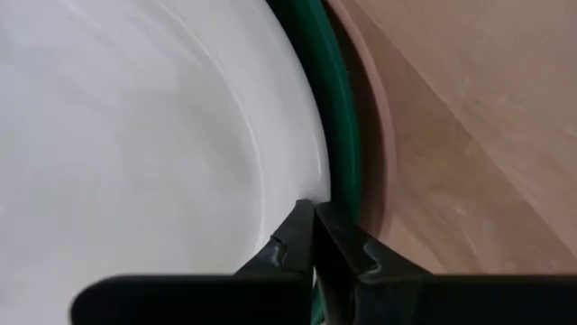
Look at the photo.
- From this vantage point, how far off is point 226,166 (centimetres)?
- 12.5 centimetres
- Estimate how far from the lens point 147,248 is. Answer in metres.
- 0.141 metres
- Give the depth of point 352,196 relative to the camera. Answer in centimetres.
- 10.8 centimetres
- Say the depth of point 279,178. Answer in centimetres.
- 11.7 centimetres
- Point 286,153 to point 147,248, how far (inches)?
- 3.4 inches
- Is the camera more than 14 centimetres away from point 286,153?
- nope
